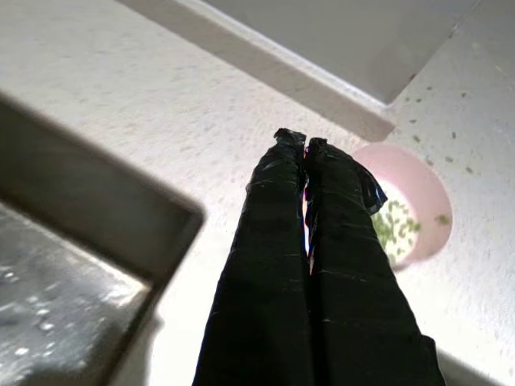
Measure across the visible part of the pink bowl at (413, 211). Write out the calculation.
Actual span ≈ 11.9 cm
Endpoints: (388, 144), (431, 256)
Span in pixels = √((431 - 388)² + (256 - 144)²) = 120 px
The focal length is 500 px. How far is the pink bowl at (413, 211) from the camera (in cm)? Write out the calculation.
Distance from the camera = focal length · actual span / span in pixels = 500 · 11.9 / 120 = 49.6 cm
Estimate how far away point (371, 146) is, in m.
0.50
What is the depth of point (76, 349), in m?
0.56
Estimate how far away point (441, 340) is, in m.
0.45
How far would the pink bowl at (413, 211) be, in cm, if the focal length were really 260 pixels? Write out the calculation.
Distance from the camera = focal length · actual span / span in pixels = 260 · 11.9 / 120 = 25.8 cm
